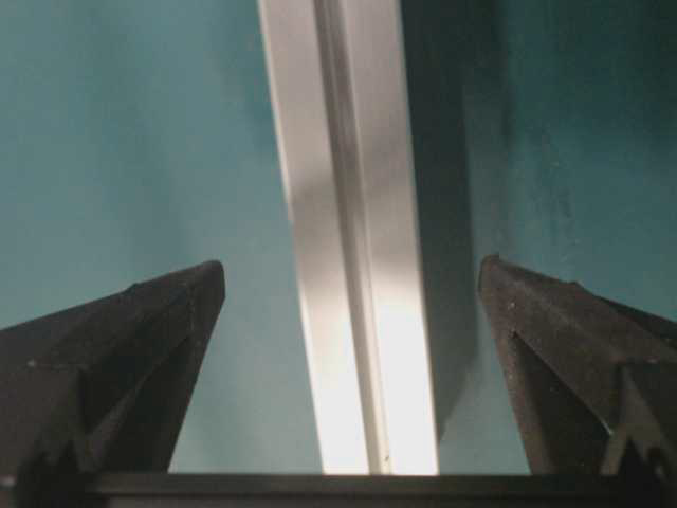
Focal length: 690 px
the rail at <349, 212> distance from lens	0.173 meters.
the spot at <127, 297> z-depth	0.121 meters.
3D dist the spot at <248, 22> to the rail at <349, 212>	0.061 meters.
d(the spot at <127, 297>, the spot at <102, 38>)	0.102 meters.
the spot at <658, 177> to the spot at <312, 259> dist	0.103 meters.
